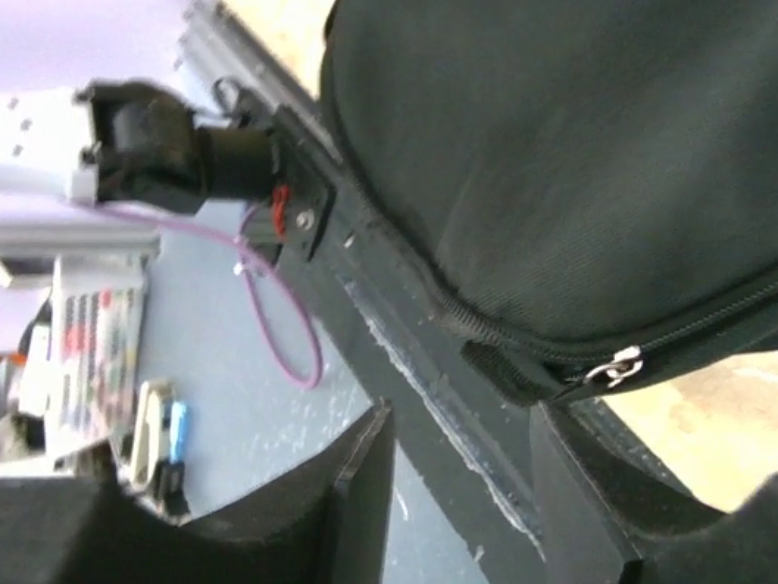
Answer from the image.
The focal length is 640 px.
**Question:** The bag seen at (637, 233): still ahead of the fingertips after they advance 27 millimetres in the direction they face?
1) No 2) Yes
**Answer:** 2

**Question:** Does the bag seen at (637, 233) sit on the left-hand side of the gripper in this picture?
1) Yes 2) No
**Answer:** 2

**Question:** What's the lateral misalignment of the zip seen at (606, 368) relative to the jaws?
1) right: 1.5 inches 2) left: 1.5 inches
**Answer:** 1

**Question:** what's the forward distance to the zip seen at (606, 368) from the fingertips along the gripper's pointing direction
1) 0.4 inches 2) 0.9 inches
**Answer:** 2

